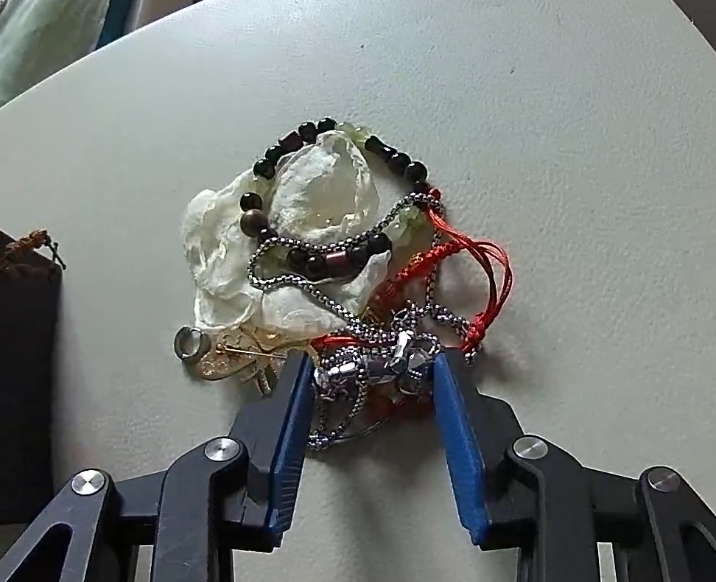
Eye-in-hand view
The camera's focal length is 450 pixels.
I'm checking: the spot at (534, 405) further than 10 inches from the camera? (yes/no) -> No.
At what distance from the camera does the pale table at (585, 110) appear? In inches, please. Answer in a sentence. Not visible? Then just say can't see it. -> The pale table at (585, 110) sits 5.6 inches from the camera.
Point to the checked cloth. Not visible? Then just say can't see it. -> can't see it
